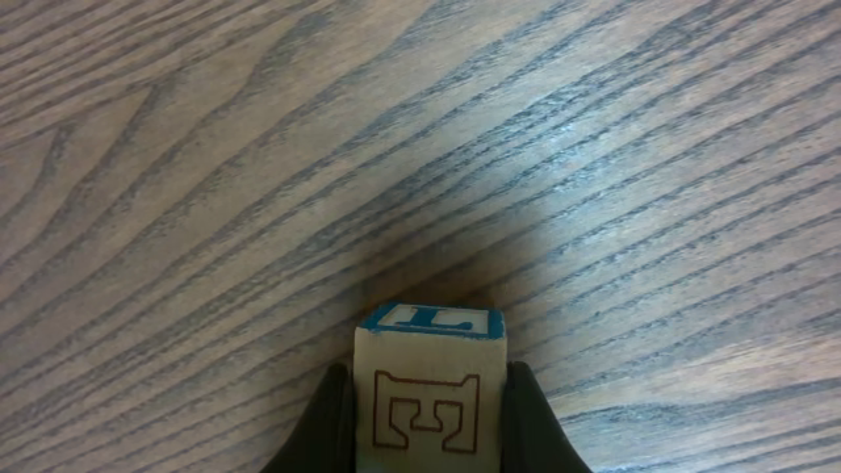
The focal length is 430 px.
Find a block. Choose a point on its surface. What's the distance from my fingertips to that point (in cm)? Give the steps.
Where the fingertips would meet: pixel (417, 388), depth ≈ 9.5 cm
Block: pixel (430, 348), depth ≈ 8.8 cm
Ahead = object depth - fingertip depth = 8.8 - 9.5 = -0.7 cm
Right of the fingertips ≈ 0.3 cm
Down from the fingertips ≈ -1.1 cm
Distance = sqrt(ahead^2 + right^2 + down^2) = sqrt((-0.7)^2 + 0.3^2 + (-1.1)^2) = 1.3 cm
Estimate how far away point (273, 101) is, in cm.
12.1
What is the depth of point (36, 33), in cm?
13.2
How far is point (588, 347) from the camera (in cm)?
10.9
